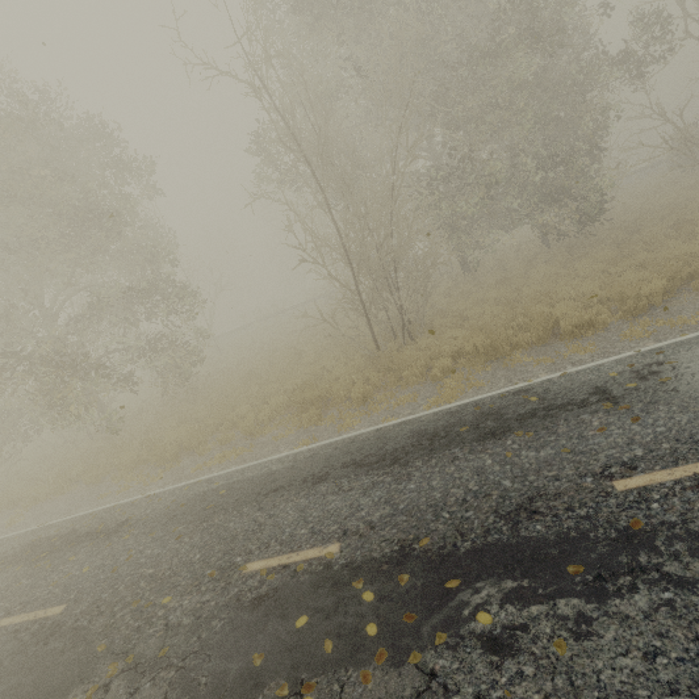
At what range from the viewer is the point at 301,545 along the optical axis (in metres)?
6.20

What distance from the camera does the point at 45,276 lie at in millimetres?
17274

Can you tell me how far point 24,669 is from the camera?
5.93 metres

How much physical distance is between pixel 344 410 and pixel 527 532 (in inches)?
265

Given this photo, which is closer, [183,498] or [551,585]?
[551,585]

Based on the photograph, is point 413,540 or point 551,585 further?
point 413,540

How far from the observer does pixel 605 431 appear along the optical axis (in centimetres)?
611

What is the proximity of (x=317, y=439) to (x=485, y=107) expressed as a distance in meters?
12.9

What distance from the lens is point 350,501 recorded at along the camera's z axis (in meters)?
6.81

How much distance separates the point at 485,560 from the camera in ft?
15.8

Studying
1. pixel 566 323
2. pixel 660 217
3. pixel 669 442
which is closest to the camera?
pixel 669 442

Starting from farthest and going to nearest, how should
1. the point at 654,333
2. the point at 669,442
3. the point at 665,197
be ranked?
the point at 665,197
the point at 654,333
the point at 669,442

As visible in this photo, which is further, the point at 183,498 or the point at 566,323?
the point at 566,323

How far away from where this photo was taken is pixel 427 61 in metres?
15.7

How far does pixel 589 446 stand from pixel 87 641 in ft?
24.6

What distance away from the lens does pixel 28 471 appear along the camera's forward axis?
17.8 metres

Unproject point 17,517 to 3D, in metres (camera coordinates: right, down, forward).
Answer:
(-10.70, 5.37, 13.28)

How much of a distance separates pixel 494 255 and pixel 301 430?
16855 mm

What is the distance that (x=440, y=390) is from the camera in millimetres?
10066

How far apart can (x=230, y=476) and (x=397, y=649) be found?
6.32 meters

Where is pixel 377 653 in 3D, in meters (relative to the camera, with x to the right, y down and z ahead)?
(0.26, 2.94, 4.24)
